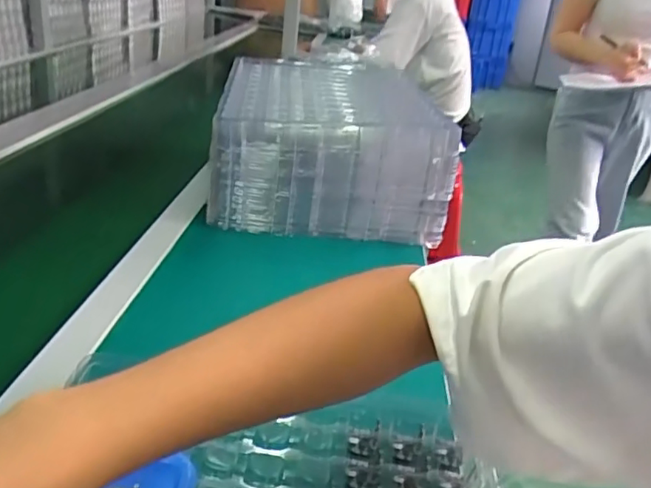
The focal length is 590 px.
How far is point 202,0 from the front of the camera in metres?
2.70

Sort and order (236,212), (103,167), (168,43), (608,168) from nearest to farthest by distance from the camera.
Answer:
(236,212) < (103,167) < (608,168) < (168,43)

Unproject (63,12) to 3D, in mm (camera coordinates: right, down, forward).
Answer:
(-756, -670, 1692)

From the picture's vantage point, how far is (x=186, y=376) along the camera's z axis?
9.86 inches

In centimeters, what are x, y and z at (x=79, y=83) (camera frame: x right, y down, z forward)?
(-76.9, -50.2, 183.3)

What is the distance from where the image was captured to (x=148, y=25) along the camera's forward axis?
234.5cm

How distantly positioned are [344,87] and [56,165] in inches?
33.44

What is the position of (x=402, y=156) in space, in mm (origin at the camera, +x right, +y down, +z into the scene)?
(93, -106, 713)

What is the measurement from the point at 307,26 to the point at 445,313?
236.3 centimetres

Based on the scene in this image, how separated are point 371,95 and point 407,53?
112.8 centimetres

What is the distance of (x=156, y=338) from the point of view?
30.02 inches

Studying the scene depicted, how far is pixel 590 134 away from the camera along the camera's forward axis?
5.781ft

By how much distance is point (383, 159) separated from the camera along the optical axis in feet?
2.33

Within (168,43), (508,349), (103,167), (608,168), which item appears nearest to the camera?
(508,349)

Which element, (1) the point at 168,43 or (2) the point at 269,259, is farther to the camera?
(1) the point at 168,43

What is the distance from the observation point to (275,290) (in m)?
0.78

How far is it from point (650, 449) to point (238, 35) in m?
2.44

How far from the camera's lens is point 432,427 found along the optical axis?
1.430 ft

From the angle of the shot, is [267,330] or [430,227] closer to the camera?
[267,330]

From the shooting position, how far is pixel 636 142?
1.81 m

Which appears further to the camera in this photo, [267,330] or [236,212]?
[236,212]

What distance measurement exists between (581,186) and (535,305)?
67.39 inches

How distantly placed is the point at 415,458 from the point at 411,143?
0.41 m
